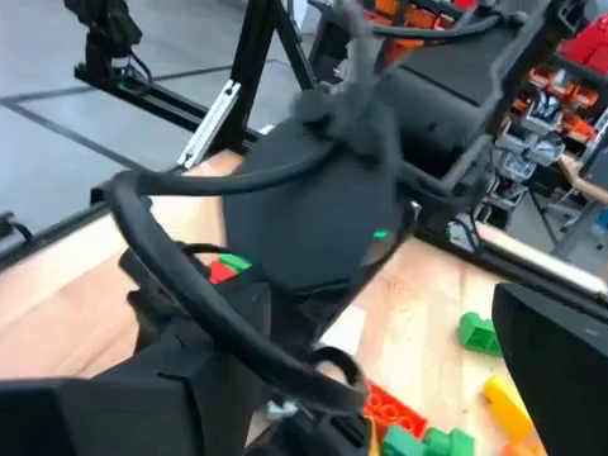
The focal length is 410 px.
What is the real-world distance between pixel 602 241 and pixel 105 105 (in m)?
4.15

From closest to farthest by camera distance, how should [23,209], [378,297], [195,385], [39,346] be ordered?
1. [195,385]
2. [39,346]
3. [378,297]
4. [23,209]

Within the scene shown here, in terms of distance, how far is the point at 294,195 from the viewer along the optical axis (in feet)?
0.49

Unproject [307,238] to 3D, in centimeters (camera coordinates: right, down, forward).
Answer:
(0.2, 0.4, 14.6)

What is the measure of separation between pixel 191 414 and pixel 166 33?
438.4 centimetres

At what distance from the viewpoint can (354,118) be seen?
148 mm

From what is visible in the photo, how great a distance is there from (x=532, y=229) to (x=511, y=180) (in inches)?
54.04

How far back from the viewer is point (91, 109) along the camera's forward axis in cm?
239.5

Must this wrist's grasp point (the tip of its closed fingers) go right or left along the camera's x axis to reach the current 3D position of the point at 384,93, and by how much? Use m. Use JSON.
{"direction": "right", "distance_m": 0.021}

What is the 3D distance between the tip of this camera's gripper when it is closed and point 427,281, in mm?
470

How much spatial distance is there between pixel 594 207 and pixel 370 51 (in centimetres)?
258.5

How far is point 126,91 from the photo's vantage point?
701mm

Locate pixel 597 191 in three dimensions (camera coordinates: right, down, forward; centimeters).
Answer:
(144.6, -17.9, 187.0)

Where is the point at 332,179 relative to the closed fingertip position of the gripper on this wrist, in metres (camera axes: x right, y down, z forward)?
(-0.011, -0.037, 0.040)

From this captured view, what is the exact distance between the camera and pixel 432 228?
2.111 feet

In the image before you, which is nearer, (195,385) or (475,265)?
(195,385)

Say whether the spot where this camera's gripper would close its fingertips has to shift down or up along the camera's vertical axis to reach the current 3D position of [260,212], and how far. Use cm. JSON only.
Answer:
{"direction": "up", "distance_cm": 2.5}

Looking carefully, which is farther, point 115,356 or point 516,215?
point 516,215

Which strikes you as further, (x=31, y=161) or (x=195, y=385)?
(x=31, y=161)

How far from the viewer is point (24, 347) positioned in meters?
0.31

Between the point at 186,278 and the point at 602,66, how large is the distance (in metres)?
2.29

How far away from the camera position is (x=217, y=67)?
11.726 feet

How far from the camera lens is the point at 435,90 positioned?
210 mm

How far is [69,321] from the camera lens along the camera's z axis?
338mm

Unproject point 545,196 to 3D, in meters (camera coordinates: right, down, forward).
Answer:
(2.535, -0.328, 4.048)

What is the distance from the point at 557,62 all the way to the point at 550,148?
40.4cm

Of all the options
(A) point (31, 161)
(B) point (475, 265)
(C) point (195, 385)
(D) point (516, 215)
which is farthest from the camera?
(D) point (516, 215)
